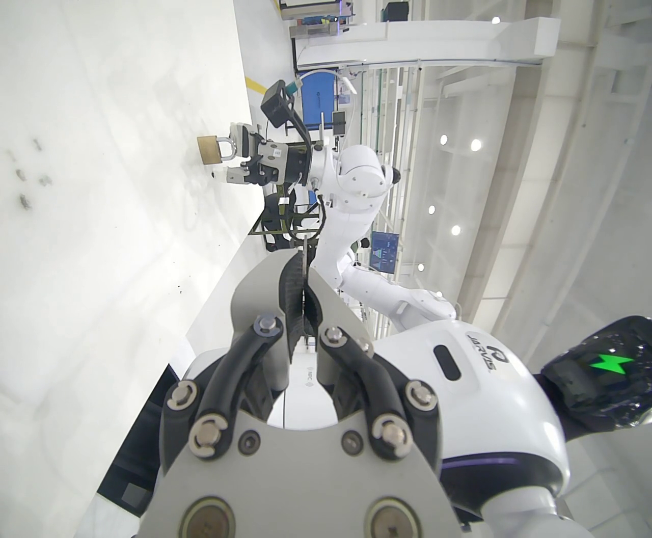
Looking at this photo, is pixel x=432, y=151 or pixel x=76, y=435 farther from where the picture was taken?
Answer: pixel x=432, y=151
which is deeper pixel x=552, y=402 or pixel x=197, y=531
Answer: pixel x=552, y=402
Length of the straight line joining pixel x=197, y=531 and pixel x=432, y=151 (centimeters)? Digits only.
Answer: 610.2
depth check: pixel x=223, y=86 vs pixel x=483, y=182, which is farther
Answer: pixel x=483, y=182
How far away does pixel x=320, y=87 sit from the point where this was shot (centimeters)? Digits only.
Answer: 460.7
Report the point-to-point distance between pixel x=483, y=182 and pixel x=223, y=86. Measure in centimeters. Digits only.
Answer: 485.6
